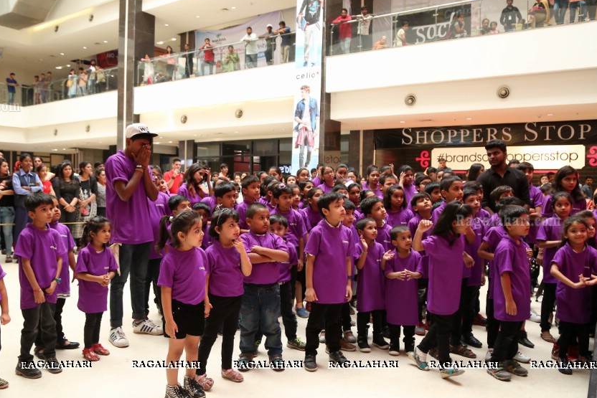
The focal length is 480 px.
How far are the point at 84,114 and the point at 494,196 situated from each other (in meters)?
17.0

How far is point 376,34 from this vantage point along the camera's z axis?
12.3m

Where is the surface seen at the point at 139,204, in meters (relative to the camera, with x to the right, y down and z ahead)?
(-1.37, 0.04, 4.06)

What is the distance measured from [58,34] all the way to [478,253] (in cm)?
2003

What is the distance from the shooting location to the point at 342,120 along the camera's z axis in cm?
1358

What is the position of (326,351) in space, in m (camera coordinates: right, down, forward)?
(0.23, 1.30, 4.09)

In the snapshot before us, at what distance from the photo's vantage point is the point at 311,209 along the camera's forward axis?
504 centimetres

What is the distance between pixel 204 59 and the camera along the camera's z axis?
50.2 ft

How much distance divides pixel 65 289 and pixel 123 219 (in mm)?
708

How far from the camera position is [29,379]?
3.24 meters

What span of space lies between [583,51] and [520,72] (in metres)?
1.17

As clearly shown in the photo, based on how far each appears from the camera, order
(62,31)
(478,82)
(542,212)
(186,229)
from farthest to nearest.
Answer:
(62,31) → (478,82) → (542,212) → (186,229)

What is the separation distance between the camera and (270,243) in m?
3.65

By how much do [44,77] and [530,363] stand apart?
22.1 metres

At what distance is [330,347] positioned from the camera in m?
3.85

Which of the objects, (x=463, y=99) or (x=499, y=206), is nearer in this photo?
(x=499, y=206)

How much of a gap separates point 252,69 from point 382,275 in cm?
1121

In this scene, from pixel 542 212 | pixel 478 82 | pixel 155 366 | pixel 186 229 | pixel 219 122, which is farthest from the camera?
pixel 219 122

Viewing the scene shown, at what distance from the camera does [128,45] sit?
16.9 meters

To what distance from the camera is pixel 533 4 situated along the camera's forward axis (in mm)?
10376

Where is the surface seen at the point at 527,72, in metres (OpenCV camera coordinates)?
(4.90, -2.72, 10.55)

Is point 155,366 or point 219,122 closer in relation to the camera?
point 155,366
